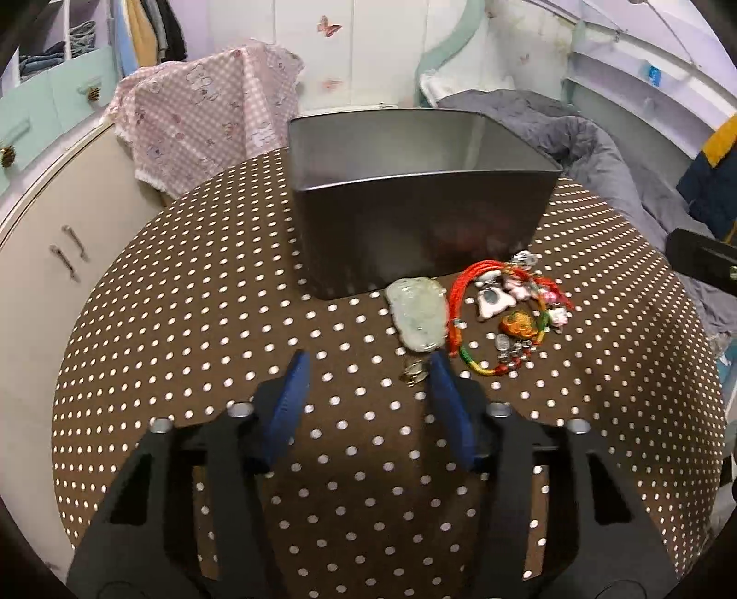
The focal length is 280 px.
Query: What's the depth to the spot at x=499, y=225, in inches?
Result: 5.5 inches
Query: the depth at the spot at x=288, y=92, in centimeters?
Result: 99.8 centimeters
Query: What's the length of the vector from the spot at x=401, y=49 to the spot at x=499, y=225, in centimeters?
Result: 159.1 centimeters
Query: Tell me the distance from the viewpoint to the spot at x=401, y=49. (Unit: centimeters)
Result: 113.4 centimeters
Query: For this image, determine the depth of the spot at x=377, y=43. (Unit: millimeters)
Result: 1095 millimeters
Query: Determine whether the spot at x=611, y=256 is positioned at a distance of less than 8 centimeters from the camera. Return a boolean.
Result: false
